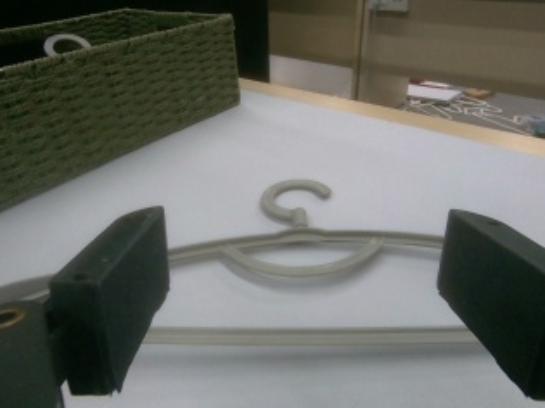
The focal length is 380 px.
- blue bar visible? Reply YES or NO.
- NO
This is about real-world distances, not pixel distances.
- From pixel <435, 344>, how far is pixel <315, 386>?
- about 7.4 cm
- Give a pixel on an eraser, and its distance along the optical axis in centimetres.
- There isn't an eraser in this view.
- How far from the camera would you say pixel <225, 111> is?
- about 53.1 cm
- Give the pixel coordinates of the basket.
- <76, 106>
